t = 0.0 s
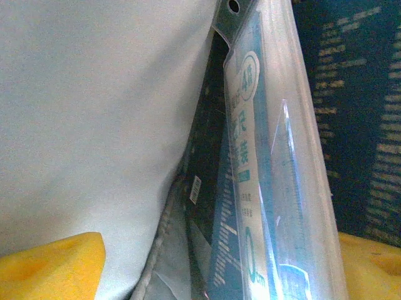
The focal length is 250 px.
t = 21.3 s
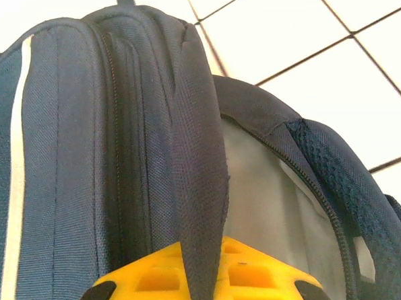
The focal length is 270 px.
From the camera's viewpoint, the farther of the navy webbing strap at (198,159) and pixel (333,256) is pixel (333,256).
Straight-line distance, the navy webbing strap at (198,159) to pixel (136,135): 0.05 metres.
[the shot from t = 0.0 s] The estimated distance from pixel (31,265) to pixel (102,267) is 0.03 metres.
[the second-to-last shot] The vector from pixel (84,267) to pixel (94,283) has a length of 0.01 metres.
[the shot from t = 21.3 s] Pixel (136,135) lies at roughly 0.12 metres from the camera.
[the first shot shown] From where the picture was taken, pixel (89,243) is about 0.08 metres away.
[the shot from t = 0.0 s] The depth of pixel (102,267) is 0.09 metres.
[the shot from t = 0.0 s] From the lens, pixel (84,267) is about 0.08 metres away.
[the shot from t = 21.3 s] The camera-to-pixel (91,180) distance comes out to 0.11 metres.
